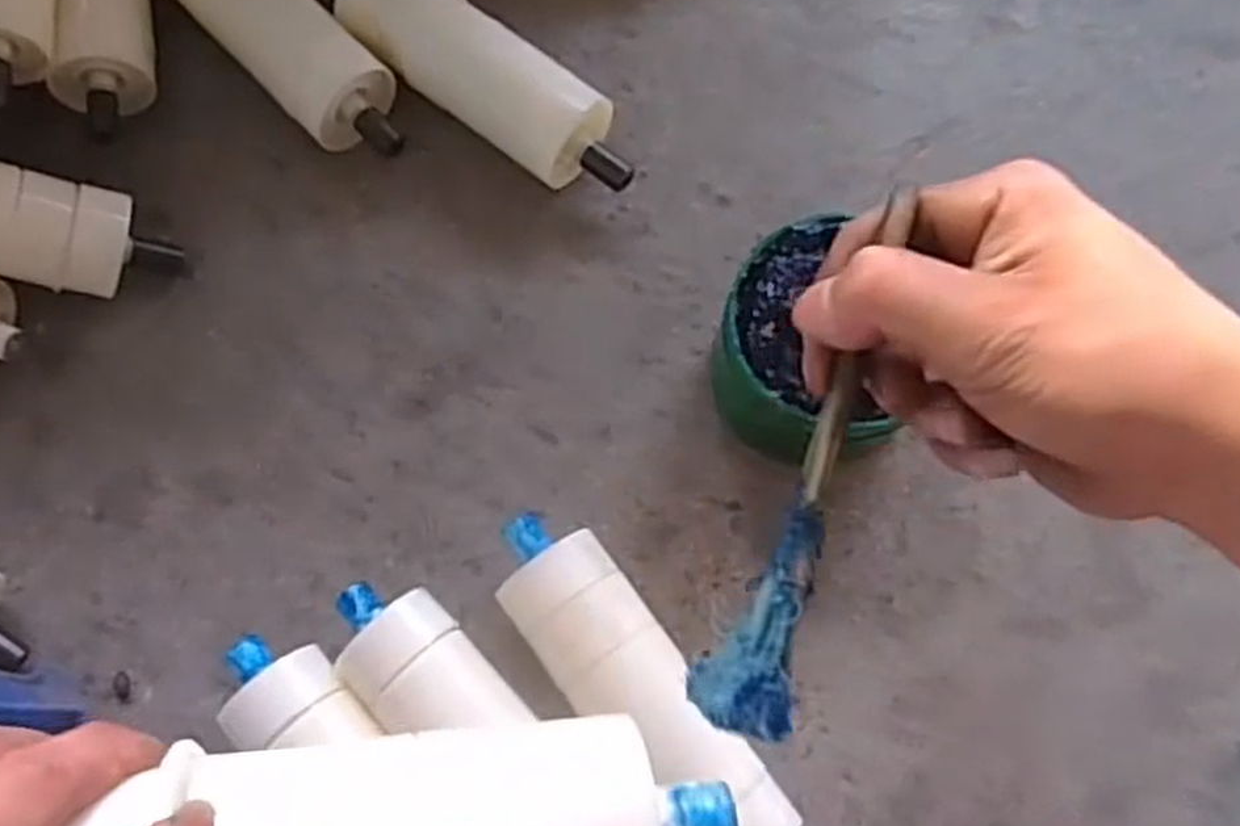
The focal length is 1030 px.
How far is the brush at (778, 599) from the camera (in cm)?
27.8
